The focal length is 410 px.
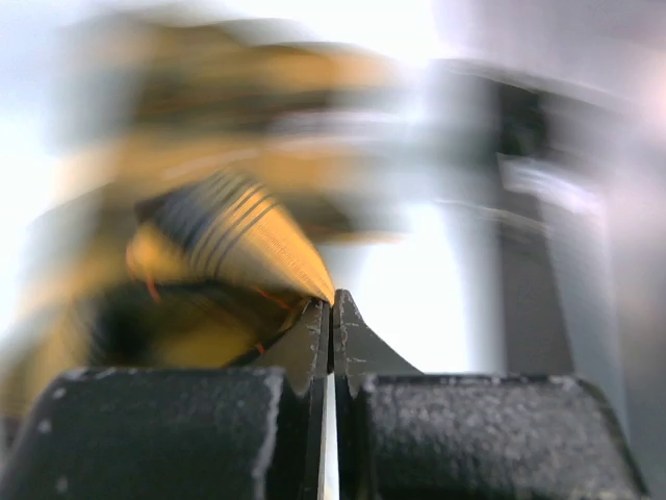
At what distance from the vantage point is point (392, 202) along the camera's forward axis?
1.382 ft

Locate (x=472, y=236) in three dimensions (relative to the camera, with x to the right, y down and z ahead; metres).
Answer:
(0.145, -0.015, 0.428)

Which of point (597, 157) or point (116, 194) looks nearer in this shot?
point (116, 194)

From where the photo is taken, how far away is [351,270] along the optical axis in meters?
0.405

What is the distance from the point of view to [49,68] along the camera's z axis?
408mm

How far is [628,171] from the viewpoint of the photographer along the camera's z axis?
458mm

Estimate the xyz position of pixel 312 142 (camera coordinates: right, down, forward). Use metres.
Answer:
(-0.025, -0.111, 0.413)

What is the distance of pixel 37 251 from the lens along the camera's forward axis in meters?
0.369

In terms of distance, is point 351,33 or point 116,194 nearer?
point 116,194

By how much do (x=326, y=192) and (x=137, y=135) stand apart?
0.636 feet

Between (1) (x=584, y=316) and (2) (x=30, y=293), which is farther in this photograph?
(1) (x=584, y=316)

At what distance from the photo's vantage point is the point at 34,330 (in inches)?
13.80

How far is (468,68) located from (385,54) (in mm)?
98

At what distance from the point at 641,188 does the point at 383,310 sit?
0.333m

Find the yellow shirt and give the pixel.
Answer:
(224,251)

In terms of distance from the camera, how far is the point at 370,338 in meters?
0.097

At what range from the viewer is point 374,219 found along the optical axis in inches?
16.31

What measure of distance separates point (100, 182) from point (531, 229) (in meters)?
0.443
